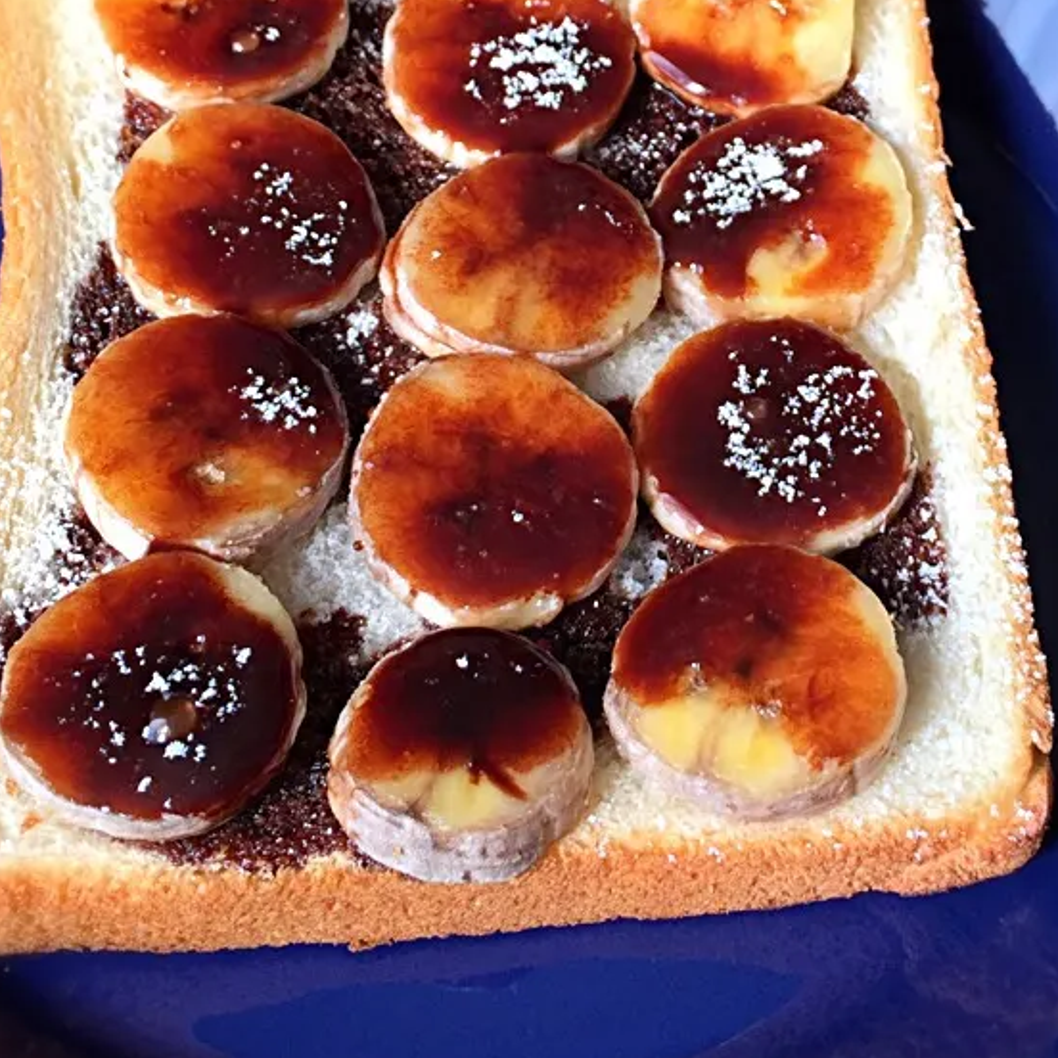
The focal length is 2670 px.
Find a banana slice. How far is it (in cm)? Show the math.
Position in the image: (154, 698)
Edge pixels: (16, 775), (292, 625)
Size in pixels = √((292 - 16)² + (775 - 625)²) = 314 px
True size ≈ 3.3 cm
Distance = focal length × true size / size in pixels = 2670 × 3.3 / 314 = 28.1 cm
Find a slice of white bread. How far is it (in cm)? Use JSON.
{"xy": [631, 828], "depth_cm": 29.2}
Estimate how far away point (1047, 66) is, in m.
0.352
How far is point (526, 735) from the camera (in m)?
0.283
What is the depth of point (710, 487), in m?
0.302
